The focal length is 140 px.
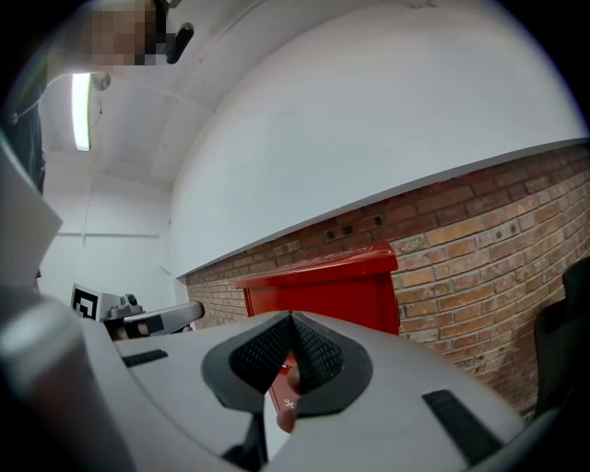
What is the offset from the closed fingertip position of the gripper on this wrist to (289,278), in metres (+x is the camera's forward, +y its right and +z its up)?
(0.128, -0.002, -0.018)

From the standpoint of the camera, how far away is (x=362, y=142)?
1.230ft

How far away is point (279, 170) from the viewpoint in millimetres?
563

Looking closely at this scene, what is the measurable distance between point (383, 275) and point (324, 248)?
0.427 m

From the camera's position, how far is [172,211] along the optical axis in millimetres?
1827

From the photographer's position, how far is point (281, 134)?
1.862 ft

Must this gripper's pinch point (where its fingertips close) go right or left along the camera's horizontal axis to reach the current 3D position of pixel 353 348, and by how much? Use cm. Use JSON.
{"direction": "right", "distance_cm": 3.7}

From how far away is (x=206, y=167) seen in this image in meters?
1.065

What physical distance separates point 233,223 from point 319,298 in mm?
679

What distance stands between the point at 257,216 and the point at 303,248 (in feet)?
0.856

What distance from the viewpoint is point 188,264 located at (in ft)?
4.076

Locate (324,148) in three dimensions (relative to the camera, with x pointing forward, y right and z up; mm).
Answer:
(449, 108, 320)

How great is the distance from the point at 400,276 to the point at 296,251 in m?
0.451

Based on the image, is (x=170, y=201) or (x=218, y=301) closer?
(x=218, y=301)

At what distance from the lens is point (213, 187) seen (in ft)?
3.035

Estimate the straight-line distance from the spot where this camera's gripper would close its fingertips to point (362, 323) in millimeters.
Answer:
134

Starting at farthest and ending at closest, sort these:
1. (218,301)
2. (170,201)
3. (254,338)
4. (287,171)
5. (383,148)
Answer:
1. (170,201)
2. (218,301)
3. (287,171)
4. (383,148)
5. (254,338)

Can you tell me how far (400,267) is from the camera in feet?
1.392

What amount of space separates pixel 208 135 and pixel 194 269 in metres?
1.400

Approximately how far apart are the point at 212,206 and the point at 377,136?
3.389 feet

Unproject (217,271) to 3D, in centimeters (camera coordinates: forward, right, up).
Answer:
(113.0, -69.2, -30.3)

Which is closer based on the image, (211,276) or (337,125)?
(337,125)

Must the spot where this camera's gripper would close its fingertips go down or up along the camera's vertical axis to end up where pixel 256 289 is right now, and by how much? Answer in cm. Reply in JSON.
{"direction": "down", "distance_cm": 6.1}

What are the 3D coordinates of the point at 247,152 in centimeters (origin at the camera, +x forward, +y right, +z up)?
(70.5, -27.2, 48.6)

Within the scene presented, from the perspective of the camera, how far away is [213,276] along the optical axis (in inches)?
46.41

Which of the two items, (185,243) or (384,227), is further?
(185,243)

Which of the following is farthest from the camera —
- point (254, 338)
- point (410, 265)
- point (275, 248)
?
point (275, 248)
